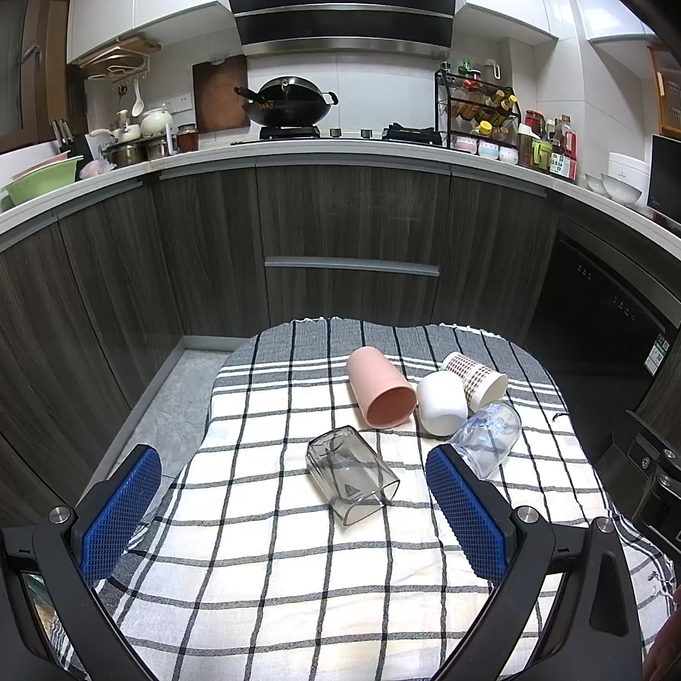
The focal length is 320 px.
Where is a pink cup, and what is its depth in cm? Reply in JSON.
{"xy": [381, 388], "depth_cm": 37.8}
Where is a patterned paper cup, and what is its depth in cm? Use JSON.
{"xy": [475, 375], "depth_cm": 39.5}
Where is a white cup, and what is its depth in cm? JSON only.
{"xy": [441, 404], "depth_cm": 36.6}
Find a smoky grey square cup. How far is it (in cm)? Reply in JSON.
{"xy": [352, 474], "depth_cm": 30.3}
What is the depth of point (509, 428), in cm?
31.2
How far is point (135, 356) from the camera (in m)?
0.993
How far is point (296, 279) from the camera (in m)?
1.090
